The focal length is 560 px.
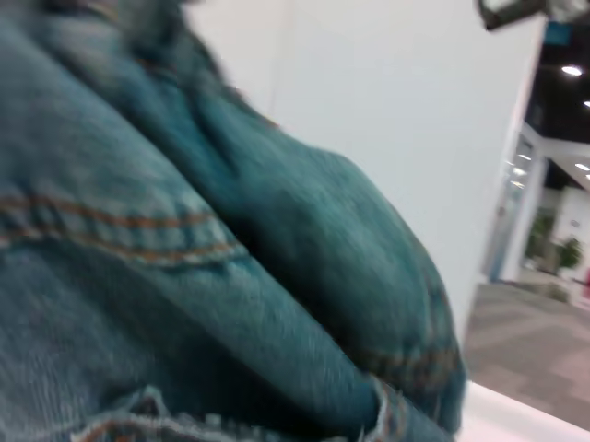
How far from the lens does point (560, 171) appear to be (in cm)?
422.7

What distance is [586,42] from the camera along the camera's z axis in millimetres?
3634

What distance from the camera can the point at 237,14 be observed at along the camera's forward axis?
85.7 centimetres

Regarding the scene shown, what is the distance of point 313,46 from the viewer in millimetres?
815

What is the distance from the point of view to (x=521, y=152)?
161.04 inches

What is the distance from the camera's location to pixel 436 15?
0.802m

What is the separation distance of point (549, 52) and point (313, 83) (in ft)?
11.457

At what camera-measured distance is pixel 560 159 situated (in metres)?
4.189

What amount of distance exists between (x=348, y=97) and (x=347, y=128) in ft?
0.146

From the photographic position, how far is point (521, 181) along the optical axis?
4163mm

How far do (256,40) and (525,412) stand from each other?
2.020 feet

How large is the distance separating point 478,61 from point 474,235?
0.284 meters

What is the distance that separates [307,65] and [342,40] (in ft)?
0.197

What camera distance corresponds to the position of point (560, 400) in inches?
88.39

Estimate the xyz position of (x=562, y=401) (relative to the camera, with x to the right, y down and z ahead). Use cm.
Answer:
(107.4, 70.0, 222.9)

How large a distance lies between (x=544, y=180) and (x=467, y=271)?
3638mm

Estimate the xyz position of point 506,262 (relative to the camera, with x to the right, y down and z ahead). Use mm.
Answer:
(1642, 293, 4283)

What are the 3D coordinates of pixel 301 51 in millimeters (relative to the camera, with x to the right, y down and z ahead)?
(18, -253, 821)
